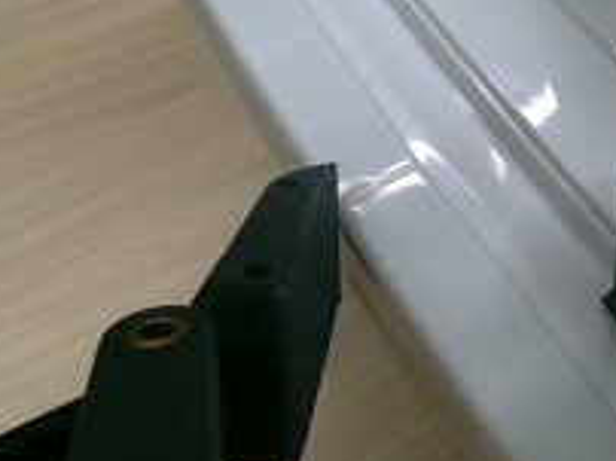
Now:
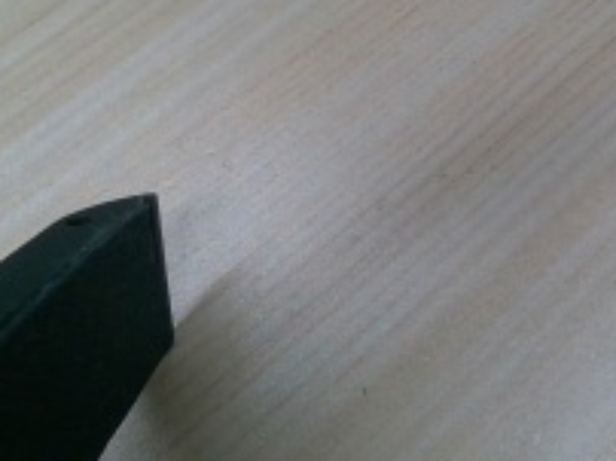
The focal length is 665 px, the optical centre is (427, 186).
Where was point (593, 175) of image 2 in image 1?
out of view
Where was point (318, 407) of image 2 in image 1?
out of view
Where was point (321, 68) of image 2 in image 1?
out of view
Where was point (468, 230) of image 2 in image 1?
out of view
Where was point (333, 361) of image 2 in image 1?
out of view
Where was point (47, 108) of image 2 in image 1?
out of view
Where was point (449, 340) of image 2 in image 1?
out of view
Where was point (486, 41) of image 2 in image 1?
out of view
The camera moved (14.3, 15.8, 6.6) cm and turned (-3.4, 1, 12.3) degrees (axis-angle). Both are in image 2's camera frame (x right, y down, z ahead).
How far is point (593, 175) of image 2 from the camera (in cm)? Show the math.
In image 1: out of view, so can't triangulate
Depth by eye ≈ 11.0 cm
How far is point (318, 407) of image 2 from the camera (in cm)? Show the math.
In image 1: out of view, so can't triangulate
Depth by eye ≈ 9.4 cm
